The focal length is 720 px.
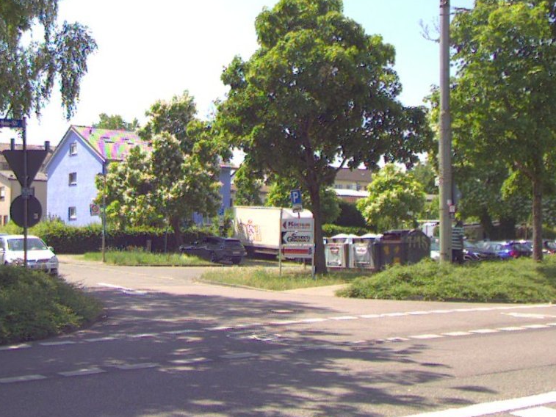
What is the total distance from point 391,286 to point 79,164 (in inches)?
1712

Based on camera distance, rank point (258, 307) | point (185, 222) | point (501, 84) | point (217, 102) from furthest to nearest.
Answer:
point (185, 222) → point (217, 102) → point (501, 84) → point (258, 307)

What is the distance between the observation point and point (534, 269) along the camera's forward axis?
20.8m

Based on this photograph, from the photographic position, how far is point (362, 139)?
28.5m

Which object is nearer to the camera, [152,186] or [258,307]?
[258,307]

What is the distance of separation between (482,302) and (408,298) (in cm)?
159

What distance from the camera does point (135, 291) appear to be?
17.3 m

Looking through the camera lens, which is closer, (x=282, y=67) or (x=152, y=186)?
(x=282, y=67)

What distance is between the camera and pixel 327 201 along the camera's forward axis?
5084 centimetres

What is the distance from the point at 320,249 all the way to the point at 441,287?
13.8 m

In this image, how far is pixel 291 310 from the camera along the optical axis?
1335 cm

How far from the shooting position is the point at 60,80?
1862 centimetres

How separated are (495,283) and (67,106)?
11.8m

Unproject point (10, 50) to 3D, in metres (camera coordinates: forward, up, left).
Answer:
(17.07, 3.78, 6.59)

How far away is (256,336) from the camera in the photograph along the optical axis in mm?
10014

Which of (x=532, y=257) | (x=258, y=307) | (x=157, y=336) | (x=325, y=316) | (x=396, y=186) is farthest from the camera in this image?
(x=396, y=186)

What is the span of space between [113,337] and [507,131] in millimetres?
18661

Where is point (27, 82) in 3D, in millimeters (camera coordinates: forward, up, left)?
(18532, 3256, 6671)

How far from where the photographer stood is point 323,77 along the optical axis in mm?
24025

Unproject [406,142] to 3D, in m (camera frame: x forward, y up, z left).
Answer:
(29.19, 2.42, -4.75)

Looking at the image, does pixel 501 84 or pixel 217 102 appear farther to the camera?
pixel 217 102

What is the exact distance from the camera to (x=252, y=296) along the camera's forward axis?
54.1 ft

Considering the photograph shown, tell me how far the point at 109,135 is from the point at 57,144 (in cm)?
645
